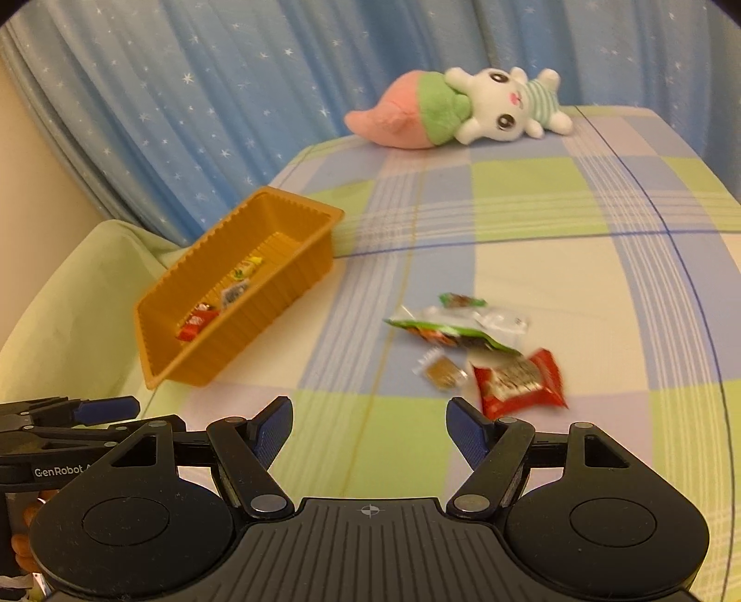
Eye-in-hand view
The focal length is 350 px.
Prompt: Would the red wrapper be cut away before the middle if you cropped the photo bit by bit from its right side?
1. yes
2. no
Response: 1.

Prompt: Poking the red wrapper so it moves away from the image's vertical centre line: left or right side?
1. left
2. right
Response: 1.

